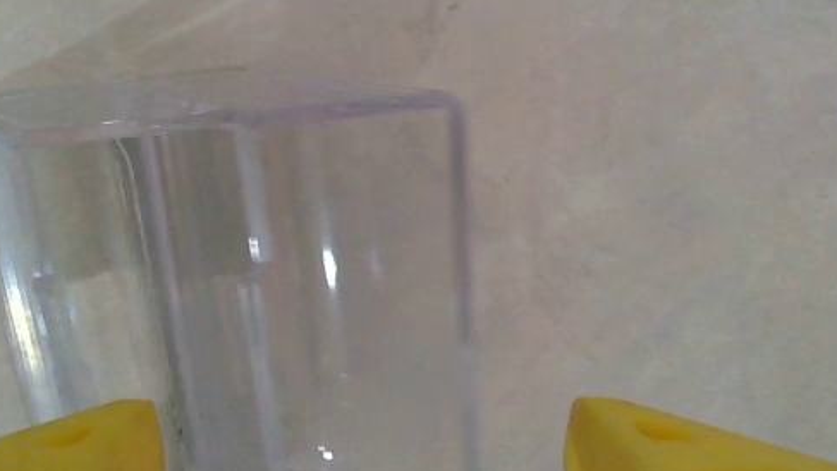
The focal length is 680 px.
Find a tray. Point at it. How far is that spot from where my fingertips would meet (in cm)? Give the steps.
Where the fingertips would meet: at (363, 435), depth ≈ 9.3 cm
Tray: at (310, 282), depth ≈ 17.0 cm
Forward = object depth − fingertip depth = 17.0 − 9.3 = 7.7 cm
Right of the fingertips ≈ -1.2 cm
Down from the fingertips ≈ -1.0 cm
Distance = √(forward² + right² + down²) = √(7.7² + (-1.2)² + (-1.0)²) = 7.9 cm
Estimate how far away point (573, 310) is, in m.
0.197
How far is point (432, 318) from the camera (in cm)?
18.3
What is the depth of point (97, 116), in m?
0.142
